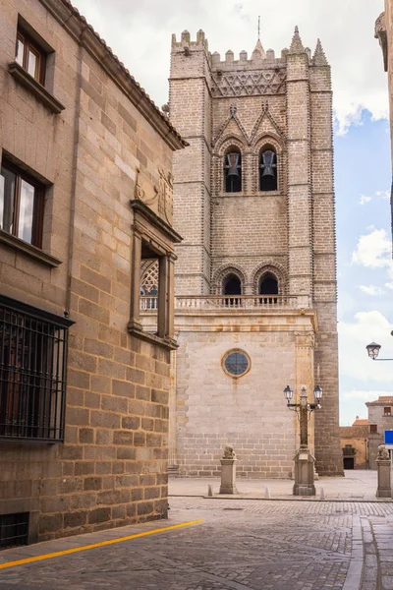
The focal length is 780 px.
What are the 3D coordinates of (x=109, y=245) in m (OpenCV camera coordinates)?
(-1.22, -0.70, 10.95)

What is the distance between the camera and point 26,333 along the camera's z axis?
867 centimetres

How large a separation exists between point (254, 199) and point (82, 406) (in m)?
34.7

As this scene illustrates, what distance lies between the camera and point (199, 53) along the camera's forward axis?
143ft

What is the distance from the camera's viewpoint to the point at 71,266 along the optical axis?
32.1ft

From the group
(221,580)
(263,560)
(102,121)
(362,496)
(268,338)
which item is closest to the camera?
(221,580)

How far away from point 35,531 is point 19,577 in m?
2.10

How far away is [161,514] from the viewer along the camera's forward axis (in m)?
12.2

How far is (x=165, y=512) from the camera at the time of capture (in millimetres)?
12352

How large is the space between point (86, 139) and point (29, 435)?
4.15 m

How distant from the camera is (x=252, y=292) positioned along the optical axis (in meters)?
41.9

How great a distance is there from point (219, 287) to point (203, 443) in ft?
47.8

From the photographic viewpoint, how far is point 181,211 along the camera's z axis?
1634 inches

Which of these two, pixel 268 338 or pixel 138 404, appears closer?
pixel 138 404

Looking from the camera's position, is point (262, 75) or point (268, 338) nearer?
point (268, 338)

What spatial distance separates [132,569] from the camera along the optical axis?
7160 mm

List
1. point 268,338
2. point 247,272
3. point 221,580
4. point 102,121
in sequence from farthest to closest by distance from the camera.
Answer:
point 247,272
point 268,338
point 102,121
point 221,580

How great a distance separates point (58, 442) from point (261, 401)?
68.3 ft

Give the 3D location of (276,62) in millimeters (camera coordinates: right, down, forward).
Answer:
(4654, -13505, 45250)

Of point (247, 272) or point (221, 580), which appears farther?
point (247, 272)

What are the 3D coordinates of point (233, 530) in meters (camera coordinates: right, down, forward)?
(0.52, 3.33, 11.02)

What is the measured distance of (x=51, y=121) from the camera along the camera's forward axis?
31.8ft

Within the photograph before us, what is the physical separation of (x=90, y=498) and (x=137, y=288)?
3.24 metres
